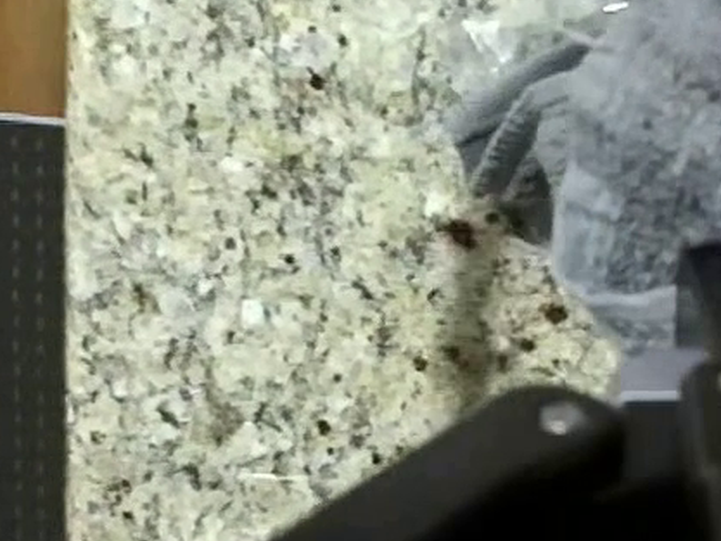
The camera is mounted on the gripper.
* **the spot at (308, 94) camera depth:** 16 in.
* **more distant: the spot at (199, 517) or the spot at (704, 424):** The spot at (199, 517).
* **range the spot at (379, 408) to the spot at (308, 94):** 4 in.
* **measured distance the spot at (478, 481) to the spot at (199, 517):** 14 in.
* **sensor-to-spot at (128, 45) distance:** 17 in.
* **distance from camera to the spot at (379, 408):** 17 in.
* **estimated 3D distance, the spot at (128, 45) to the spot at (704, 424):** 13 in.
